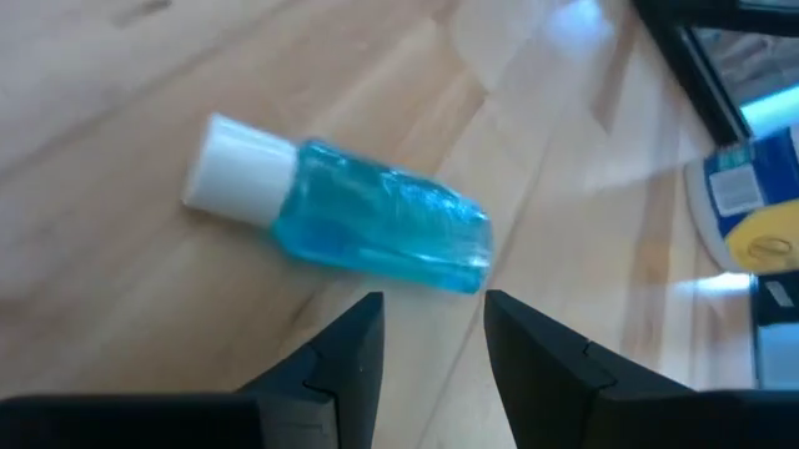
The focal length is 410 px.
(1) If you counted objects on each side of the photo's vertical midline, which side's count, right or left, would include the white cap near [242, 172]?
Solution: left
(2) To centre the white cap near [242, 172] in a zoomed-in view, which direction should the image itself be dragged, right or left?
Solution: right
